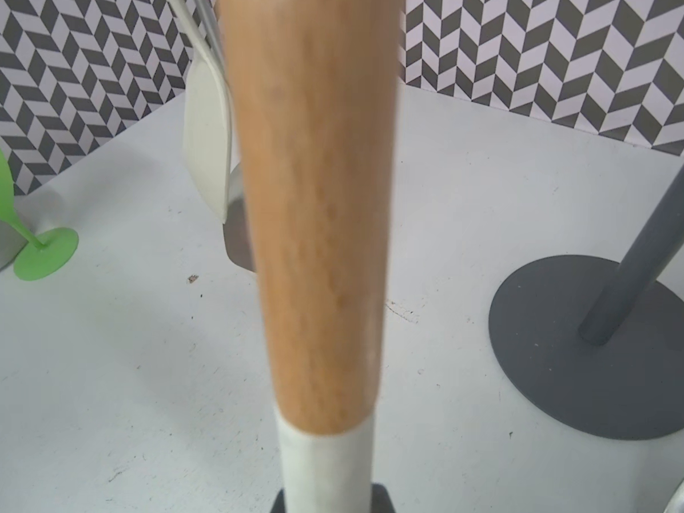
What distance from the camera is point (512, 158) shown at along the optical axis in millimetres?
437

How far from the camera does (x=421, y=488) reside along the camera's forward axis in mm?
240

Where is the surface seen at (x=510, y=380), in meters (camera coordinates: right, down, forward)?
(0.116, 0.082, 0.283)

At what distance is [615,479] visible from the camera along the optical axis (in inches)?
9.47

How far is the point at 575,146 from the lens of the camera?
0.44 metres

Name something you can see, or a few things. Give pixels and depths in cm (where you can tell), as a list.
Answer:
- utensil rack (596, 344): 28.6 cm
- spatula (313, 197)

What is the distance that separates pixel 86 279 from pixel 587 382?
1.470ft

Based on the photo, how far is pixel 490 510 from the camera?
0.23 m

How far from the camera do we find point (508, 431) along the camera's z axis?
0.26 meters

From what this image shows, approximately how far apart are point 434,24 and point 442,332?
0.34 metres

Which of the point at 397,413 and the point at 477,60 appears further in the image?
the point at 477,60

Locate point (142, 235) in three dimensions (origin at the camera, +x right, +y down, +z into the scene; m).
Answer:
(-0.226, -0.021, 0.410)

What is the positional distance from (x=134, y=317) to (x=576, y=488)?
358 mm

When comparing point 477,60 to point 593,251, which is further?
point 477,60

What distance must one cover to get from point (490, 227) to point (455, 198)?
4.7cm

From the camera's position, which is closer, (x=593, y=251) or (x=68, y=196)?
(x=593, y=251)

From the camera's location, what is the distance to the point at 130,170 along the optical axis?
48.7 cm

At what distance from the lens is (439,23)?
1.535 feet
